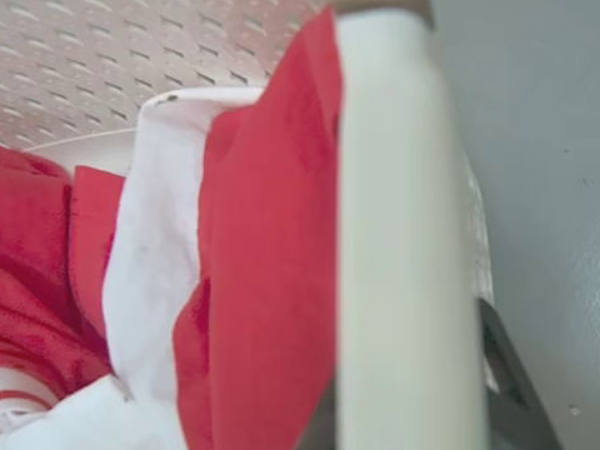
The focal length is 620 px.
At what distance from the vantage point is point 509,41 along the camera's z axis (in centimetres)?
20.4

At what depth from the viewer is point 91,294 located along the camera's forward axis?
0.612ft

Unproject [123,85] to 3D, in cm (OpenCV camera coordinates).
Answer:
(-5.2, -4.2, 20.1)

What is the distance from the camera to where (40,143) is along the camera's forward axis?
0.755 ft

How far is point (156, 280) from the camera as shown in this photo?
16.1 cm

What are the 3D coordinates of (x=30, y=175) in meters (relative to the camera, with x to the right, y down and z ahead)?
(-0.080, -0.014, 0.201)

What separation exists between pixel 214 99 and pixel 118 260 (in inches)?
2.02

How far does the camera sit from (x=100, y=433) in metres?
0.157

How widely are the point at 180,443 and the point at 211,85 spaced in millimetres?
101

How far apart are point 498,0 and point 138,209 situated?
138mm

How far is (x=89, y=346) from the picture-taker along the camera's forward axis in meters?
0.184

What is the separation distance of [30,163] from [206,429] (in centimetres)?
11.8

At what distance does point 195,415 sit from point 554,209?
0.413 feet

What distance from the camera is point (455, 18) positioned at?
0.215 m

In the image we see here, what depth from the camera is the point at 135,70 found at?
0.634 feet

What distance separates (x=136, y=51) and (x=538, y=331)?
14.7 centimetres

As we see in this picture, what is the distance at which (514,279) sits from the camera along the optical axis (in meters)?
0.192

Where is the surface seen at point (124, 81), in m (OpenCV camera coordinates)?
(-0.051, -0.043, 0.198)
